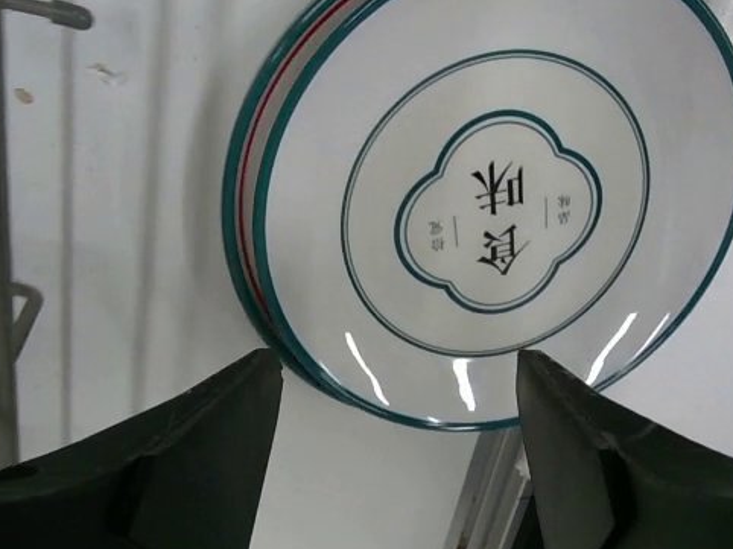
Query: how far away is pixel (432, 203) from the camera in this shot
Give it in meters. Just the number.
Result: 0.236
Query: Could you tell me how far apart pixel (432, 203) and pixel (482, 307) really are (meters)? Just the number.
Result: 0.056
Query: How far apart are pixel (689, 367) and pixel (110, 505) in real space, point to point (meters)? Just the number.
Result: 0.343
